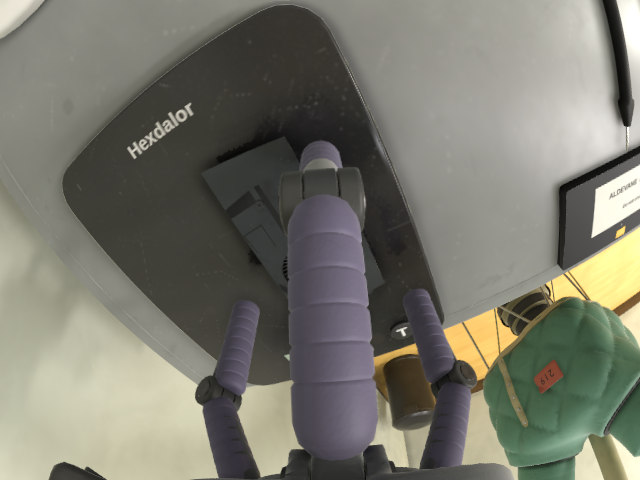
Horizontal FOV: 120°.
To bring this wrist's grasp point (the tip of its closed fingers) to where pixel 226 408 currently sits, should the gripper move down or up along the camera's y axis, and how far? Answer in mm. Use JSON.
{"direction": "down", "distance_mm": 50}

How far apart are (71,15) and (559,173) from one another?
0.300 m

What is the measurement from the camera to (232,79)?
10.9 cm

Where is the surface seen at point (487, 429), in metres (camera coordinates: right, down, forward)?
(1.094, 1.238, 1.519)

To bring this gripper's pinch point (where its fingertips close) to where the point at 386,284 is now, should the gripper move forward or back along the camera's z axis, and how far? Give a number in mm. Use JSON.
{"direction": "forward", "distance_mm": 39}

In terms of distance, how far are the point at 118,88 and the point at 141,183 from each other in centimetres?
5.4

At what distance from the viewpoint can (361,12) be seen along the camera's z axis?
4.24 inches

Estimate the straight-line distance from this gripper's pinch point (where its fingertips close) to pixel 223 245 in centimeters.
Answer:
5.9

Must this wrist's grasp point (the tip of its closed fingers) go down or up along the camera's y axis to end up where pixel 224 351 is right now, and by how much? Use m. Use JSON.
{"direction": "down", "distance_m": 0.034}

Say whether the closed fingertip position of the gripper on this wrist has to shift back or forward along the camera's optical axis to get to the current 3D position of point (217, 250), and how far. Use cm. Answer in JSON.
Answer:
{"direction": "forward", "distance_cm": 2.4}

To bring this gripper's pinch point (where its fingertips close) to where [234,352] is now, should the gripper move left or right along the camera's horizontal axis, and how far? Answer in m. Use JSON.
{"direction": "left", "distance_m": 0.040}

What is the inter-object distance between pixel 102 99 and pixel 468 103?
0.625ft

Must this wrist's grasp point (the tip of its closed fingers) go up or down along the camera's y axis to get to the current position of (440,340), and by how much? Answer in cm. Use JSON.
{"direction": "down", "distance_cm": 2.8}

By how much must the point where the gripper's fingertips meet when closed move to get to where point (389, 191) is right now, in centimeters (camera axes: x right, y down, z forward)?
(2.9, -3.7, 0.7)

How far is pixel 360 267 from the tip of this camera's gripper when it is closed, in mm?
81

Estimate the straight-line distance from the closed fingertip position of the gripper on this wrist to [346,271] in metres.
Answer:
0.084

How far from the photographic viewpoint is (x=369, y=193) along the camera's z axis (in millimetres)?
139

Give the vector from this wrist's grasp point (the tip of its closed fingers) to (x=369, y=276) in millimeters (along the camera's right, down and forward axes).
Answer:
(21, 4, 21)

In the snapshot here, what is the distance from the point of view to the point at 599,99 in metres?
0.119

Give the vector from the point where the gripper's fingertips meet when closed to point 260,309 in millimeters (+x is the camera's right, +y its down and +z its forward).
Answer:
(-40, 28, 49)
